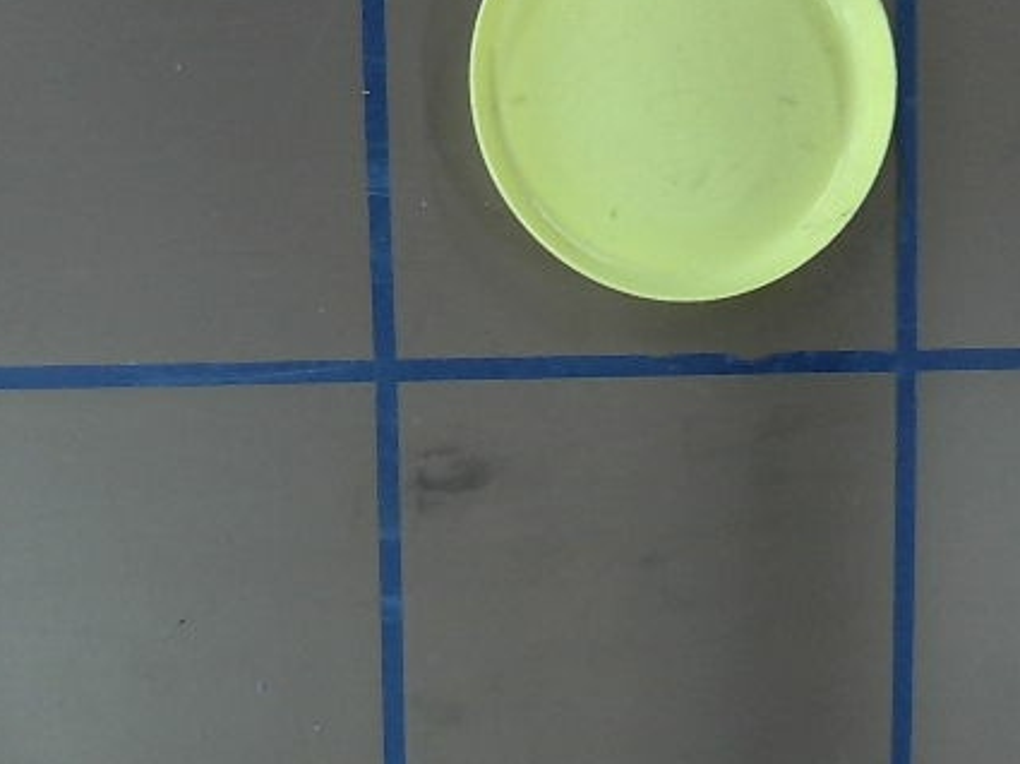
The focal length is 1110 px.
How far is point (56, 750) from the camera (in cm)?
49.6
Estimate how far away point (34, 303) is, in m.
0.477
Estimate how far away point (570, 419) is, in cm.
50.1
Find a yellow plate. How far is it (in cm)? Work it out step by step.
Position in the image: (687, 80)
Edges: (471, 86), (896, 86)
Apparent size = 896 - 471 = 425 px
Real size ≈ 18.5 cm
Depth = focal length · real size / apparent size = 1110 · 18.5 / 425 = 48.3 cm
